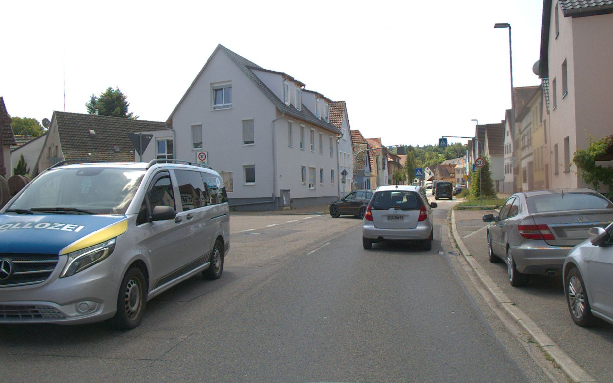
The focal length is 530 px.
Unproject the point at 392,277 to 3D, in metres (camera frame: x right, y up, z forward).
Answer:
(1.50, -1.44, 9.23)

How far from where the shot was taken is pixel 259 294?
25.4 feet

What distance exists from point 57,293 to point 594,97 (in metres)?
17.8

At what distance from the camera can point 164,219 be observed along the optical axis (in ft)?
22.2

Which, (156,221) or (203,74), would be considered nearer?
(156,221)

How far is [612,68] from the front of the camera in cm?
1752

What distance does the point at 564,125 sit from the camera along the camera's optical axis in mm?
20861

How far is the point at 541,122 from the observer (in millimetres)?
34314

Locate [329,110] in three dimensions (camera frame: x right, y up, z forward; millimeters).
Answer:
(2131, 7301, 49507)

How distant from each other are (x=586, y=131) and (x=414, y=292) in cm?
1291

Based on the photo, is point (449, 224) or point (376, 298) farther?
point (449, 224)

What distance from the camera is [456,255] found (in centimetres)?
1304

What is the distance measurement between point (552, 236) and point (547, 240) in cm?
9

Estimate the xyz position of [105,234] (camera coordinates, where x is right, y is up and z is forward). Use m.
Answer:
(-2.23, -0.46, 5.89)

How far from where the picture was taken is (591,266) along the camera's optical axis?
5426 millimetres

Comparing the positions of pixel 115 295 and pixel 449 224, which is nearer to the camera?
pixel 115 295

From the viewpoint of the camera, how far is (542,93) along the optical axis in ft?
108

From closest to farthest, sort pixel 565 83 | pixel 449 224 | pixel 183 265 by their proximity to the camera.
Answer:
1. pixel 183 265
2. pixel 565 83
3. pixel 449 224

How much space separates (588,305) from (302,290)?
13.0 ft

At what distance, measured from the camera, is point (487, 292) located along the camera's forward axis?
7.93 metres

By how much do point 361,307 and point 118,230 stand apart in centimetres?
317

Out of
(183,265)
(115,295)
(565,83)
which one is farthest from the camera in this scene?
(565,83)

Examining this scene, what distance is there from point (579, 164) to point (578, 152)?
1.29 feet
